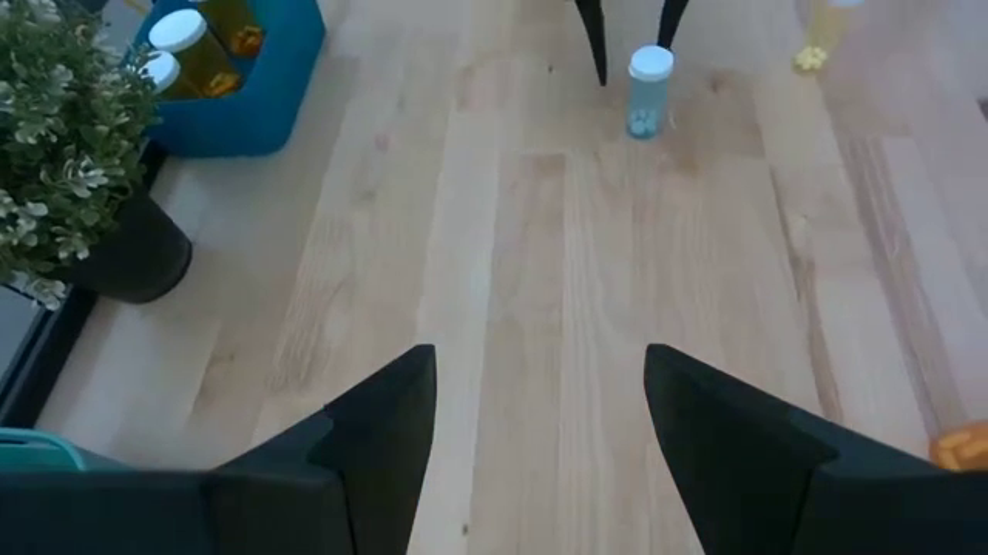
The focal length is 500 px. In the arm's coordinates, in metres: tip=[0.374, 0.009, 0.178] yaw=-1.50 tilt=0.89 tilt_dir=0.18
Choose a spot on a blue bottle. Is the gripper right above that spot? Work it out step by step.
Blue bottle: at (653, 60)
Going straight down, the gripper lands at: (563, 492)
Error right in the image ~ 0.076 m
Error up in the image ~ 0.245 m
Image right, in the arm's axes = (cos(yaw), sin(yaw)) = (cos(-1.50), sin(-1.50)) = (0.071, -0.997)
Image up, in the arm's axes = (-sin(yaw), cos(yaw)) = (0.997, 0.071)
Move = error right * image right + error up * image up = 0.076 * (0.071, -0.997) + 0.245 * (0.997, 0.071) = (0.250, -0.058) m
New position = tip + move = (0.374, 0.009) + (0.250, -0.058) = (0.624, -0.049) m
Distance to move = sqrt(0.250**2 + (-0.058)**2) = 0.257 m
Lined up (within 0.02 m)? 0.257 >= 0.02, so no
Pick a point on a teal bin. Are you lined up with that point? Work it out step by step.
Teal bin: at (36, 452)
Going straight down, the gripper lands at: (563, 492)
Error right in the image ~ -0.257 m
Error up in the image ~ 0.012 m
Image right, in the arm's axes = (cos(yaw), sin(yaw)) = (cos(-1.50), sin(-1.50)) = (0.071, -0.997)
Image up, in the arm's axes = (-sin(yaw), cos(yaw)) = (0.997, 0.071)
Move = error right * image right + error up * image up = -0.257 * (0.071, -0.997) + 0.012 * (0.997, 0.071) = (-0.006, 0.257) m
New position = tip + move = (0.374, 0.009) + (-0.006, 0.257) = (0.368, 0.266) m
Distance to move = sqrt((-0.006)**2 + 0.257**2) = 0.257 m
Lined up (within 0.02 m)? 0.257 >= 0.02, so no
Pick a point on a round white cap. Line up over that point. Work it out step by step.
Round white cap: at (165, 71)
Going straight down, the gripper lands at: (563, 492)
Error right in the image ~ -0.278 m
Error up in the image ~ 0.288 m
Image right, in the arm's axes = (cos(yaw), sin(yaw)) = (cos(-1.50), sin(-1.50)) = (0.071, -0.997)
Image up, in the arm's axes = (-sin(yaw), cos(yaw)) = (0.997, 0.071)
Move = error right * image right + error up * image up = -0.278 * (0.071, -0.997) + 0.288 * (0.997, 0.071) = (0.267, 0.298) m
New position = tip + move = (0.374, 0.009) + (0.267, 0.298) = (0.641, 0.307) m
Distance to move = sqrt(0.267**2 + 0.298**2) = 0.400 m
Lined up to begin with (within 0.02 m)? 0.400 >= 0.02, so no
